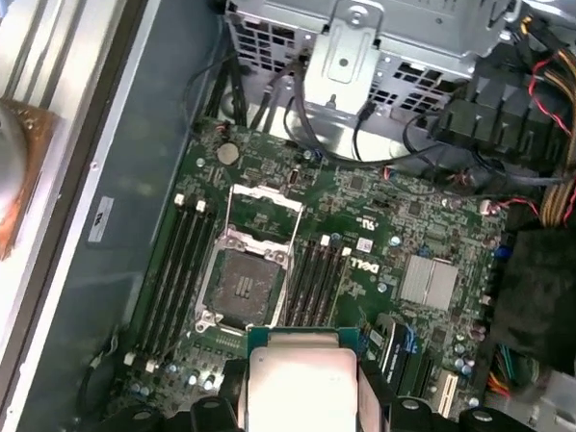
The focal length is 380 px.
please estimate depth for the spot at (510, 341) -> 29.3 centimetres.
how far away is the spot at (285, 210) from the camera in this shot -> 35.6 centimetres.
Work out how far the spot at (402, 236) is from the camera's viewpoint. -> 35.4 centimetres.
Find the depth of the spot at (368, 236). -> 35.5 centimetres.
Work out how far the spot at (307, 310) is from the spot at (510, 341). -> 16.2 centimetres.
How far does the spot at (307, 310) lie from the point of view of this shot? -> 34.5 centimetres.
